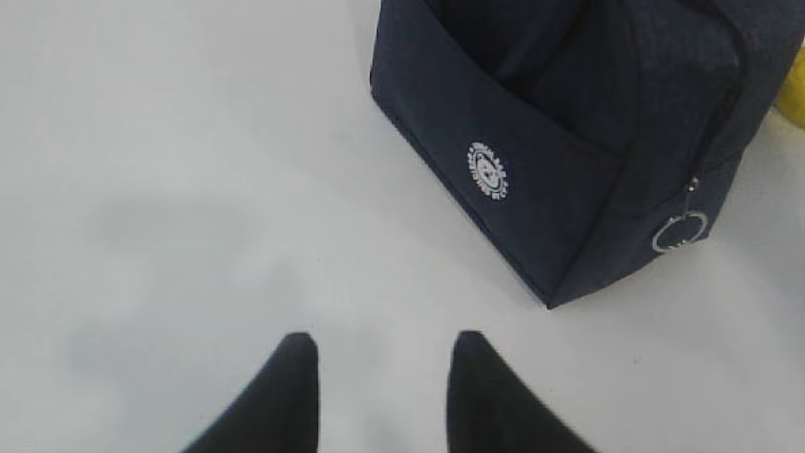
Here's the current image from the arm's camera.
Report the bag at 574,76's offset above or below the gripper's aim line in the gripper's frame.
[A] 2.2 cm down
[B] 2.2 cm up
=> [B] 2.2 cm up
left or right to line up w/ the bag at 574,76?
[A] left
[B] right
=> [B] right
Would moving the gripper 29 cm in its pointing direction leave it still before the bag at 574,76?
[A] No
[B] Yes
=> [A] No
